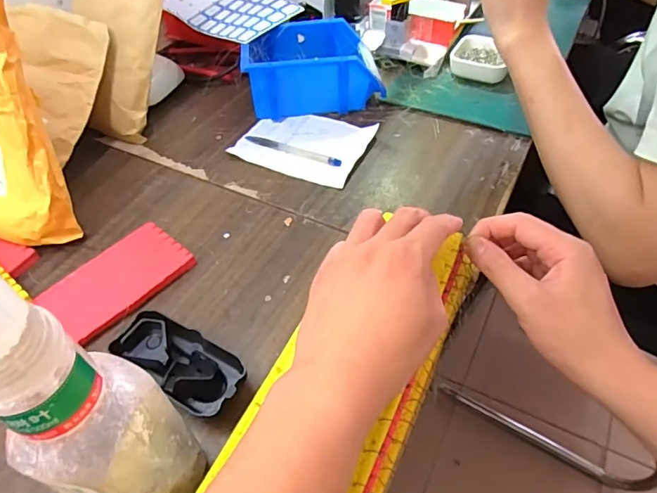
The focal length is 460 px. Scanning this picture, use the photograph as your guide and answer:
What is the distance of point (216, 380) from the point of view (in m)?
0.366

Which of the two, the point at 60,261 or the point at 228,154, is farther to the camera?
the point at 228,154

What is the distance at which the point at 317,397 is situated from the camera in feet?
0.751

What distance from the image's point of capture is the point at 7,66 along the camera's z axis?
14.23 inches

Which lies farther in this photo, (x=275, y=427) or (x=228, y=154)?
(x=228, y=154)

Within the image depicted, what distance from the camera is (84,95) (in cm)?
52.7

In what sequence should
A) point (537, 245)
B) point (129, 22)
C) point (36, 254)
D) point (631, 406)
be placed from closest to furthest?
point (631, 406)
point (537, 245)
point (36, 254)
point (129, 22)

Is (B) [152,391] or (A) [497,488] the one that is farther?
(A) [497,488]

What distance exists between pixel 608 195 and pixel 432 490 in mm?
735

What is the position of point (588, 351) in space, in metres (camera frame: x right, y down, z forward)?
(0.166, 0.067, 0.299)

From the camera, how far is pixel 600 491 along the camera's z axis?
90.4 cm

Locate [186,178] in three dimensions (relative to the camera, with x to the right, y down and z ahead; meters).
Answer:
(-0.166, -0.080, 0.539)

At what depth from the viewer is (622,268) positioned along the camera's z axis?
44.1 centimetres

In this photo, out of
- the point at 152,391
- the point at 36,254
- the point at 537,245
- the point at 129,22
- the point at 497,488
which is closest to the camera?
the point at 152,391

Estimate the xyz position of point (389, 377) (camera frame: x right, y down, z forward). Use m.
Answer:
(0.033, 0.070, 0.249)

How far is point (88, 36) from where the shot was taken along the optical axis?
1.698ft

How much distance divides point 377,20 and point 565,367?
1.902ft

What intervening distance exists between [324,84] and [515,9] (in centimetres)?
22.9

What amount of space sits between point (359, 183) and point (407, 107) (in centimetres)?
16.0

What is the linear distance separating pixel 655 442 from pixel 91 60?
622mm

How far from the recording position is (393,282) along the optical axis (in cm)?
27.0

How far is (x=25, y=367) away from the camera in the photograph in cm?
17.3

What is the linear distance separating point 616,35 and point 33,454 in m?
1.057
